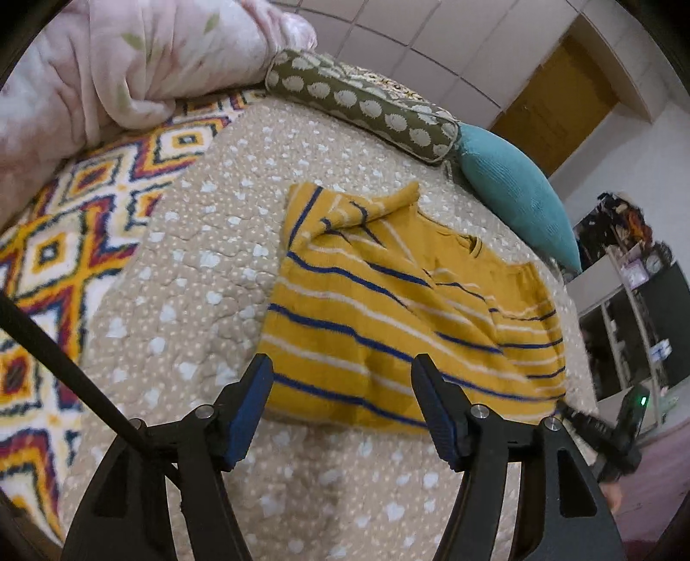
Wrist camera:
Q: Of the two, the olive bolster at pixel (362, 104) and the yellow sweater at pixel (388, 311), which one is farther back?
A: olive bolster
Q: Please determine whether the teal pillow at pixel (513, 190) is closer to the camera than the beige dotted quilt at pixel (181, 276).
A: no
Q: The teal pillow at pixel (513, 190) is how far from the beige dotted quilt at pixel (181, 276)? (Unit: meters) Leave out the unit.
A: 0.559
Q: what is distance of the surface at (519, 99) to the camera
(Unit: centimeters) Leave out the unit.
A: 166.7
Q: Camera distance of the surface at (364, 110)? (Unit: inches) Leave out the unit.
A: 16.0
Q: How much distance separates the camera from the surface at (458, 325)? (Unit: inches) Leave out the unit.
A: 8.3
